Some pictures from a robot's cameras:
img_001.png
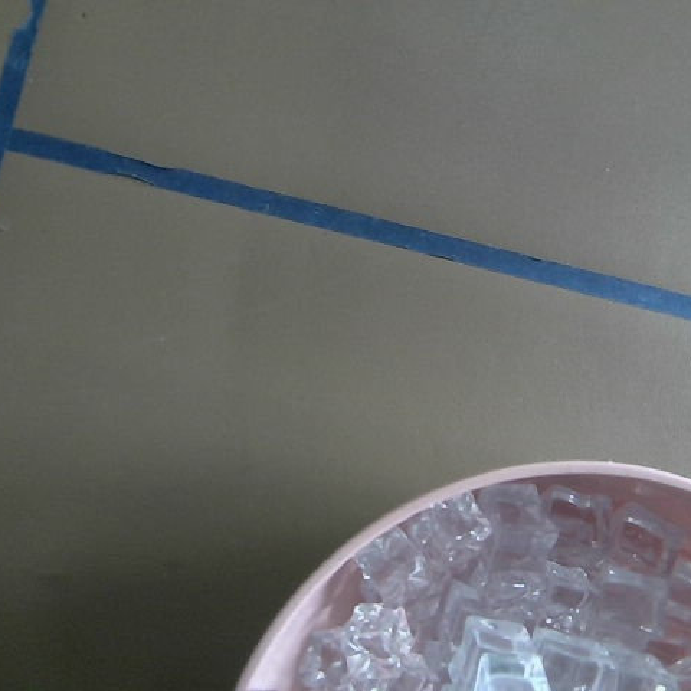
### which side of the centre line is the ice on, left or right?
right

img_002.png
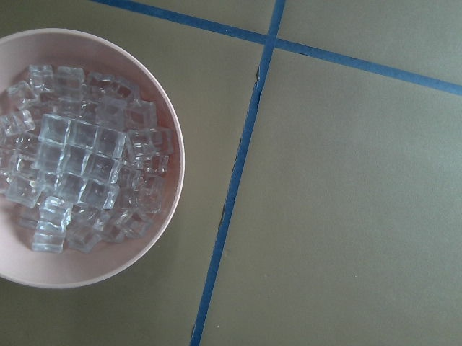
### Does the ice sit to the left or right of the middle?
left

